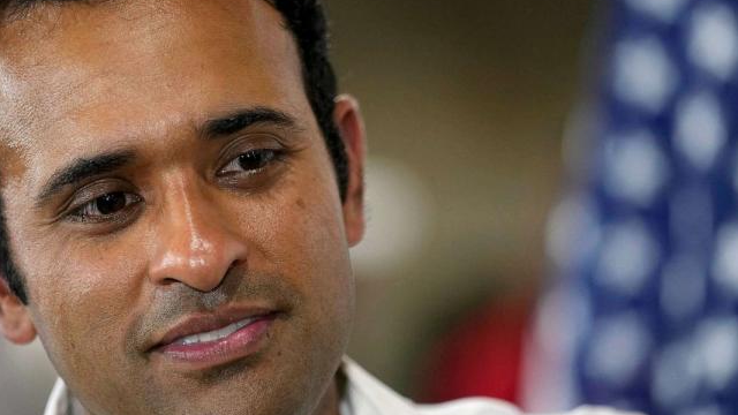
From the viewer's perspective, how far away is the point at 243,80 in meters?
3.03

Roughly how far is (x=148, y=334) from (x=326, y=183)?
38cm

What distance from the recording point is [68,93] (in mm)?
2956

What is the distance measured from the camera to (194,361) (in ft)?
9.55

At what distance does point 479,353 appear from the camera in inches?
363

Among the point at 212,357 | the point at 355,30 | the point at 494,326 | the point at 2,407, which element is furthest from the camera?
the point at 355,30

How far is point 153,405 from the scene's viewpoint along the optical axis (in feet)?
9.83

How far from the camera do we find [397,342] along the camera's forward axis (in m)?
15.6

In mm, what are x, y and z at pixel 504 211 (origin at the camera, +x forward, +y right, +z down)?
(15615, 789, 24)

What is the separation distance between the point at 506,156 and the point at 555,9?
1.04 meters

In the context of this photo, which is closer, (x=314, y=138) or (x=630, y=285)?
(x=314, y=138)

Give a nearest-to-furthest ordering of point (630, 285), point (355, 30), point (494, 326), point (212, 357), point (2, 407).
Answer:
point (212, 357) → point (630, 285) → point (2, 407) → point (494, 326) → point (355, 30)

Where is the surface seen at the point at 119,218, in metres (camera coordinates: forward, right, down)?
(2.99, -0.28, 0.01)

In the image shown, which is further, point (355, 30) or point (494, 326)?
point (355, 30)

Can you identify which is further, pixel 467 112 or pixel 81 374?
pixel 467 112

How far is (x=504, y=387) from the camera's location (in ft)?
27.9

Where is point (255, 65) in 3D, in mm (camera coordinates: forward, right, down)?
(3080, -131, -164)

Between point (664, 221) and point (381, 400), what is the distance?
2.02 meters

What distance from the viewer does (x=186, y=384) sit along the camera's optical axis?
294 cm

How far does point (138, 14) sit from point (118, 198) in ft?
0.68

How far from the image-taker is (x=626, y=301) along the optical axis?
543 cm

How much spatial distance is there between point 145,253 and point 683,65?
2745 millimetres

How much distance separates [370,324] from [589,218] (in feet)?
32.0
